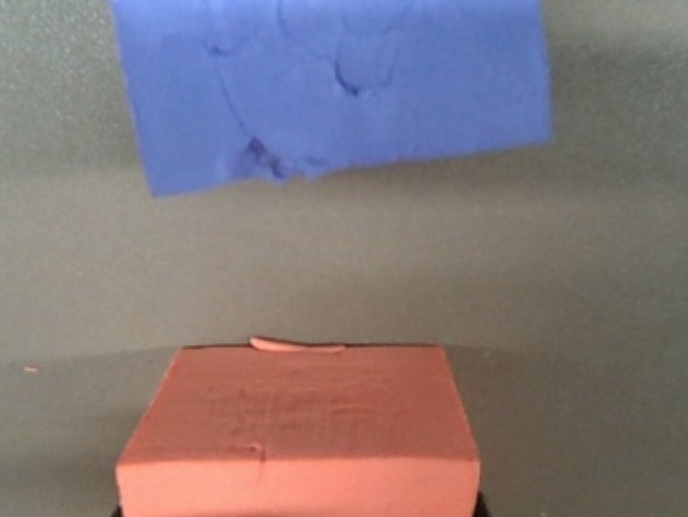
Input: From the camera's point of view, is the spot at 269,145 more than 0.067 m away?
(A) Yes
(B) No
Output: A
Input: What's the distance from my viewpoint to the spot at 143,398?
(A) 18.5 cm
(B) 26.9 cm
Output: A
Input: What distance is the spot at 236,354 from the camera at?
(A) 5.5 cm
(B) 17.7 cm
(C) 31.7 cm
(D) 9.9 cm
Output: B
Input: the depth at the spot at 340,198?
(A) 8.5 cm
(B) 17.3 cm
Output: B
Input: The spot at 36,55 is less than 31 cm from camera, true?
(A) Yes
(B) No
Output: A
